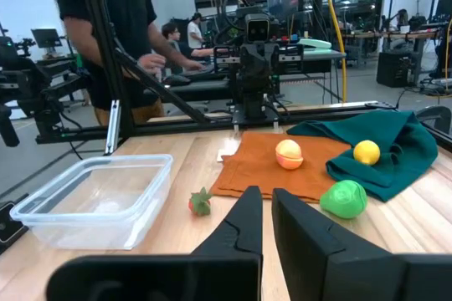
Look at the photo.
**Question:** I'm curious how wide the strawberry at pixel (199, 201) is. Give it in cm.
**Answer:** 2.9 centimetres

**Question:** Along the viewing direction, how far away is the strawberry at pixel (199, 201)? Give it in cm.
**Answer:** 39.4 centimetres

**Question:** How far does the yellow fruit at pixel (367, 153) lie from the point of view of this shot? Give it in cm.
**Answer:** 47.7 centimetres

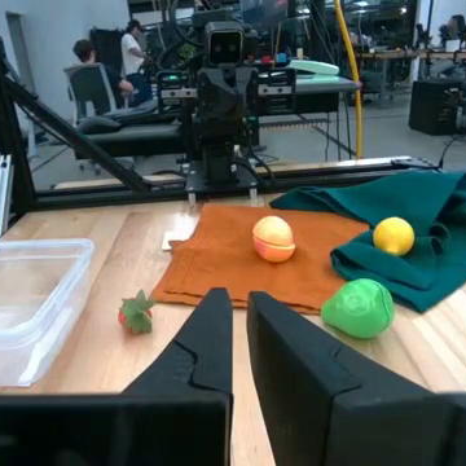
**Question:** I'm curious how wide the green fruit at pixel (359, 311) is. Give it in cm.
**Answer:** 5.2 centimetres

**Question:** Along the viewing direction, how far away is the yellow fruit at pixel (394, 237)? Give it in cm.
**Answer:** 47.7 centimetres

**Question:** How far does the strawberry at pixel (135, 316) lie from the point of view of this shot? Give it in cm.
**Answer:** 39.3 centimetres

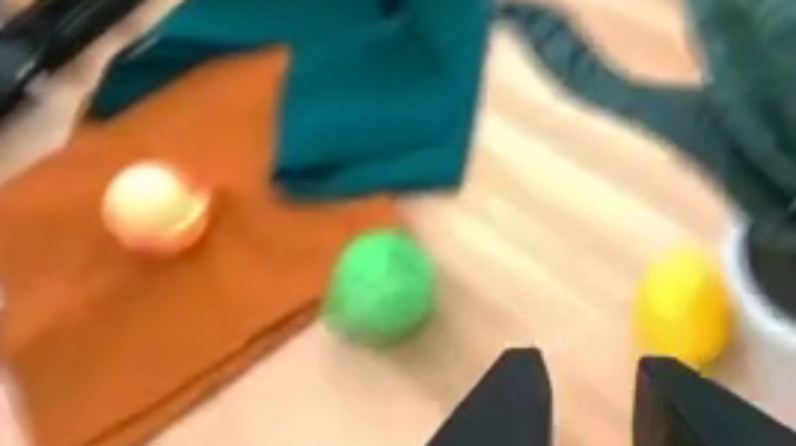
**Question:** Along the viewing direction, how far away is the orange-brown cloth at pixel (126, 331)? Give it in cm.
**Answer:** 53.7 centimetres

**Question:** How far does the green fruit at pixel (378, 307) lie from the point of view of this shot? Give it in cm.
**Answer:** 45.4 centimetres

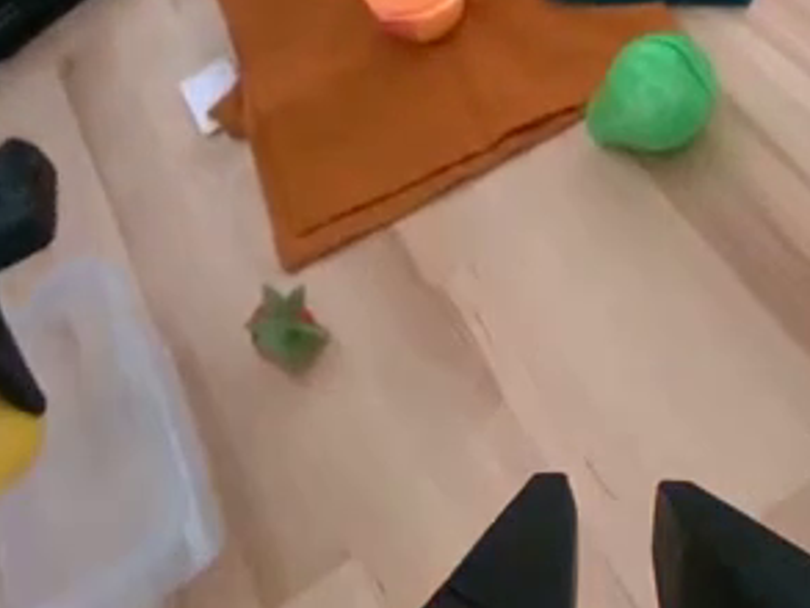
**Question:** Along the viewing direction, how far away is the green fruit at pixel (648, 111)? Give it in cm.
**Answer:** 39.1 centimetres

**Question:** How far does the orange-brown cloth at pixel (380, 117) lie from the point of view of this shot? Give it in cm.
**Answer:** 48.6 centimetres

